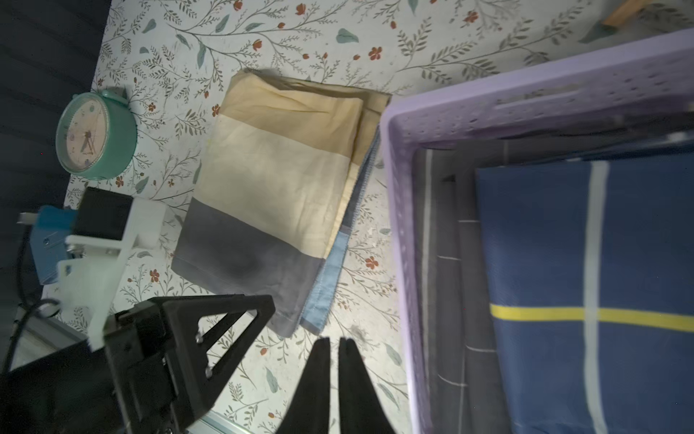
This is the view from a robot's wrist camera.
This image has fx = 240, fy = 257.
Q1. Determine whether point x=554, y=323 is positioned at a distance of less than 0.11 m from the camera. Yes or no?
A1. no

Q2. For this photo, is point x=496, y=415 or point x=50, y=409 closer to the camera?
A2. The nearer one is point x=50, y=409.

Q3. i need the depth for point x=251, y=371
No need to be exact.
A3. It's about 0.31 m away.

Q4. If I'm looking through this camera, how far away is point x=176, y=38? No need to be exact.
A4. Somewhere near 0.39 m.

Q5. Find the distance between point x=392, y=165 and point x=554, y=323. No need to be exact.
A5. Straight line: 0.16 m.

